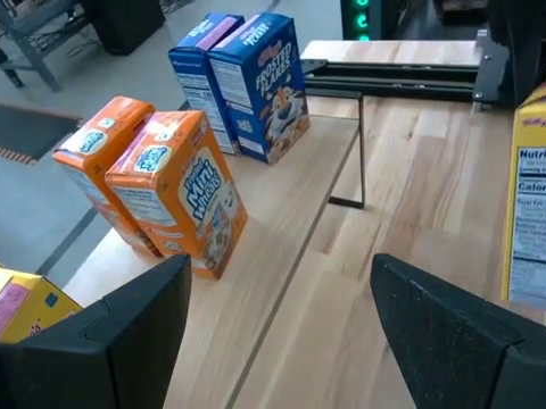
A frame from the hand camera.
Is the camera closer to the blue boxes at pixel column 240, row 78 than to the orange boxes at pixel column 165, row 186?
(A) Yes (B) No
B
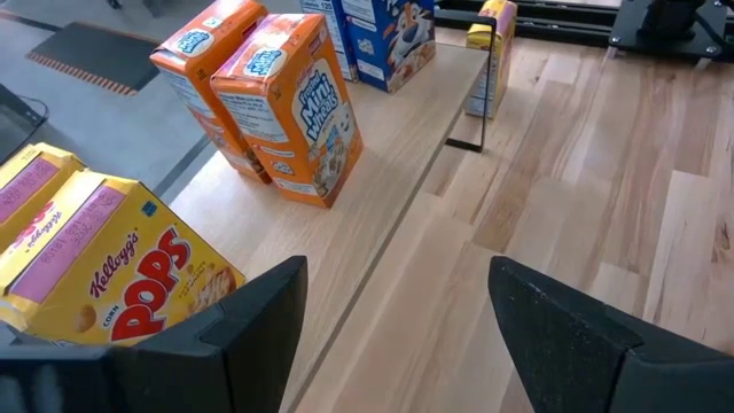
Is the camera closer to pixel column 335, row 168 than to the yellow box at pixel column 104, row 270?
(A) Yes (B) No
B
